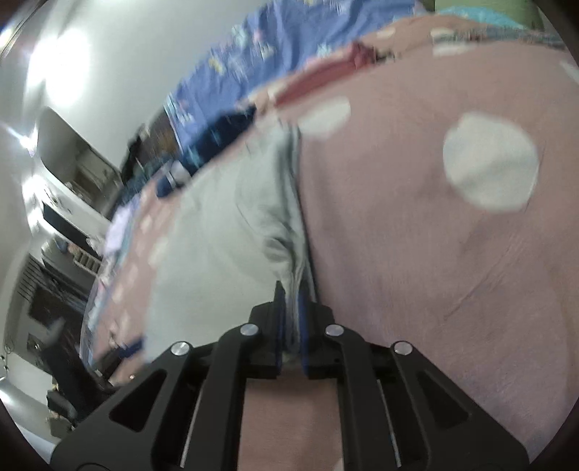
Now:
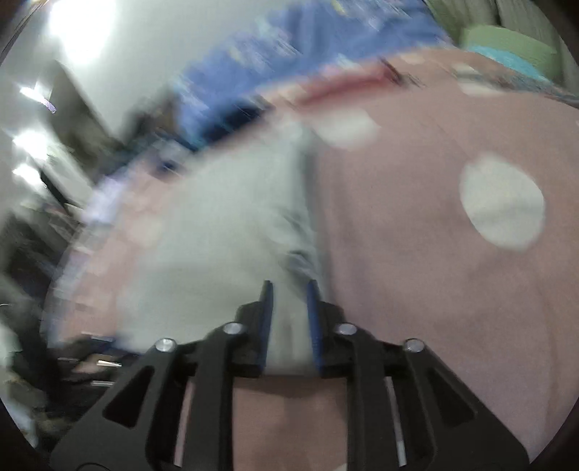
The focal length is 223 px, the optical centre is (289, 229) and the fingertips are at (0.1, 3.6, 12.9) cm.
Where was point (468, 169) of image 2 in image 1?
[450, 133]
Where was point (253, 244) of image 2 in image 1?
[250, 250]
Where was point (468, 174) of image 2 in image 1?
[451, 138]
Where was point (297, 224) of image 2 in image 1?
[287, 222]
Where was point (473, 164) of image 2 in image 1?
[455, 127]
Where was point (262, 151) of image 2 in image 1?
[251, 158]
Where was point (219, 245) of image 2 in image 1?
[224, 253]
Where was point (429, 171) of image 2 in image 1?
[409, 143]
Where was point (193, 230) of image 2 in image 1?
[197, 242]
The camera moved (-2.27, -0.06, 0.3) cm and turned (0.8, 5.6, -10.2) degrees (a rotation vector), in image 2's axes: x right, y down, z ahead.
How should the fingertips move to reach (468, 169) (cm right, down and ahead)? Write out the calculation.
Same point in image 1: (450, 133)
Lens distortion: too large to triangulate
Estimated depth ≈ 11.4 cm
Right of the camera ≈ 12.5 cm
Down from the camera ≈ -4.2 cm
Offset = (right, down, depth) − fingertips = (12.5, -4.2, 11.4) − (0.1, 3.6, 12.9) = (12.4, -7.8, -1.5) cm
Would closing now pinch that exact spot? no
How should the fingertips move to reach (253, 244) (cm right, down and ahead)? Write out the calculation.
Same point in image 1: (250, 250)
Lens distortion: small
Without the rotation = (250, 250) rotated by (-0.8, -5.6, 10.2) degrees = (224, 244)
Disparity in x = 224 − 253 = -29 px
Pixels from centre = 224 − 289 = -65 px
Depth = (focal length × move right − pixels from centre × move ahead) ÷ disparity = (223 × (-2.27) − (-65) × 0.3) ÷ (-29) = (-506.21 − (-19.5)) ÷ (-29) = -486.71 ÷ (-29) = 16.8 cm
Right of the camera = (x − centre x) × depth ÷ focal length = (253 − 289) × 16.8 ÷ 223 = -2.7 cm
Down from the camera = (y − centre y) × depth ÷ focal length = (244 − 229) × 16.8 ÷ 223 = 1.1 cm
Offset = (right, down, depth) − fingertips = (-2.7, 1.1, 16.8) − (0.1, 3.6, 12.9) = (-2.8, -2.5, 3.9) cm
Would closing now pinch that exact spot? no
